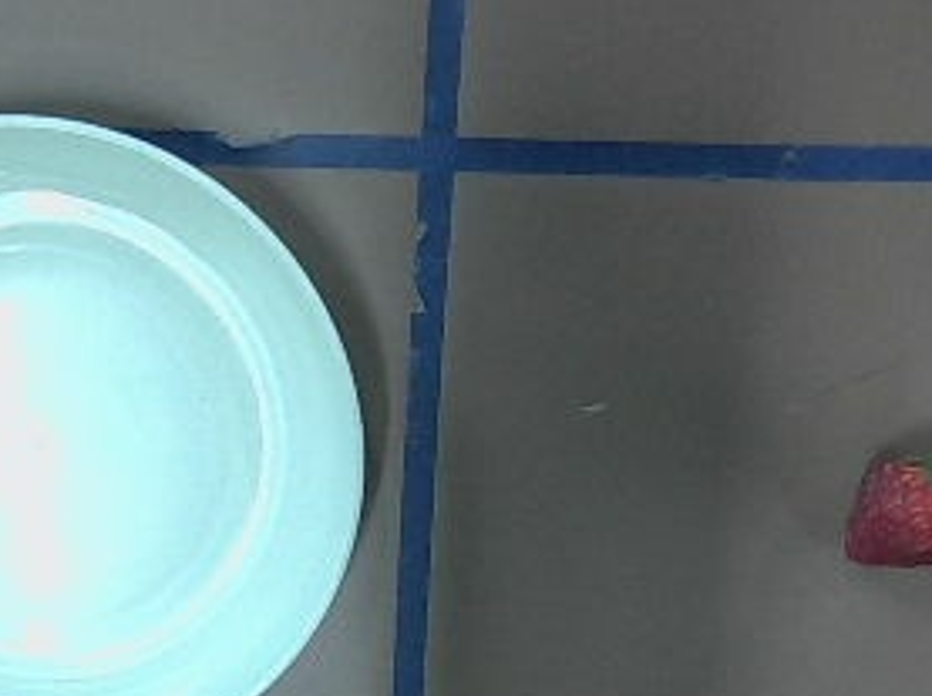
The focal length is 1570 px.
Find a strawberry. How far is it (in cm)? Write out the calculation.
Position in the image: (920, 506)
Edge pixels: (913, 458), (913, 566)
Size in the image = 566 - 458 = 108 px
Real size ≈ 3.1 cm
Distance from the camera = focal length · real size / size in the image = 1570 · 3.1 / 108 = 45.1 cm
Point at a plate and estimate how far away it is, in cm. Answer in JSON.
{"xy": [28, 418], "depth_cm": 47.2}
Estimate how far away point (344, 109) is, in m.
0.449
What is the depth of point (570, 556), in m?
0.482
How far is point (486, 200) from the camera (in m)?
0.454
